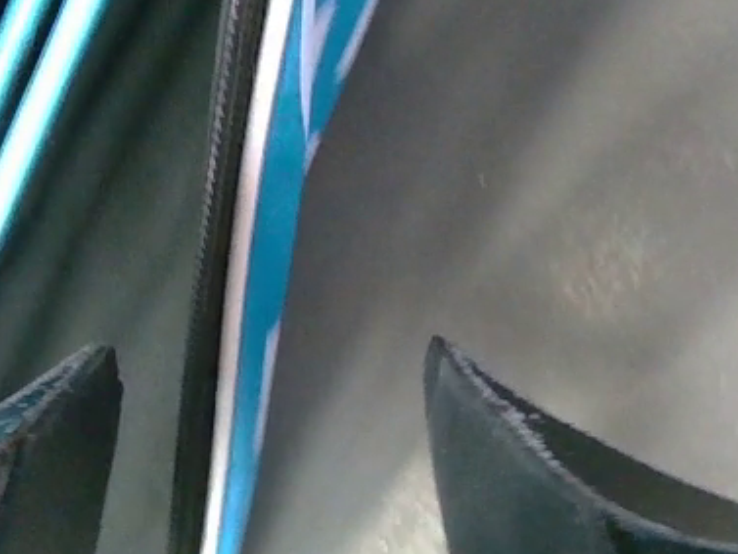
Prompt: Quick one: the spot at (682, 206) or the spot at (361, 325), which is farther out from the camera?
Response: The spot at (361, 325)

Prompt: Tell me how far into the scene the spot at (384, 335) sits, measured from the camera. Roughly is fine.
Response: About 20 cm

Prompt: Distance, the spot at (470, 282) to the spot at (427, 122)? Roughly is fine.
Response: About 4 cm

Prompt: depth from camera for the spot at (492, 523)
Roughly is fine.
Response: About 11 cm

Prompt: Quick check: how far is the spot at (361, 325) from the spot at (682, 206)? Roughly is fine.
Response: About 8 cm

Prompt: Find the depth of the spot at (470, 282). Roughly is fine.
Response: About 19 cm

